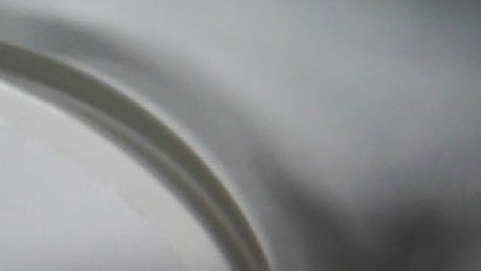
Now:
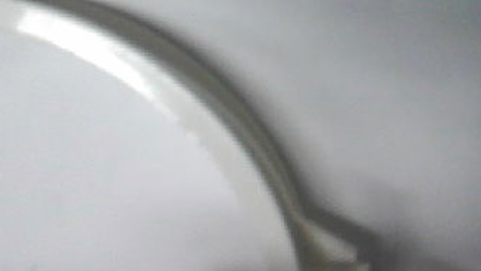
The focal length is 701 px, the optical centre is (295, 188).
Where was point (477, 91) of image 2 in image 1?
[396, 28]
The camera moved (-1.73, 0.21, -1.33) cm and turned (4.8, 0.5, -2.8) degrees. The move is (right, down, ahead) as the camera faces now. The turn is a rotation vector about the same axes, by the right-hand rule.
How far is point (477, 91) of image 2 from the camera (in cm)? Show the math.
Match in image 1: (396, 28)
Lens distortion: small
Corrected for the turn = (396, 28) rotated by (-4.8, -0.5, 2.8) degrees = (394, 94)
Disparity in x = 394 - 477 = -83 px
Pixels from centre = 394 - 295 = 99 px
Depth = (focal length * move right - pixels from centre * move ahead) / disparity = (701 * (-1.73) - 99 * (-1.33)) / (-83) = (-1212.73 - (-131.67)) / (-83) = -1081.06 / (-83) = 13.0 cm
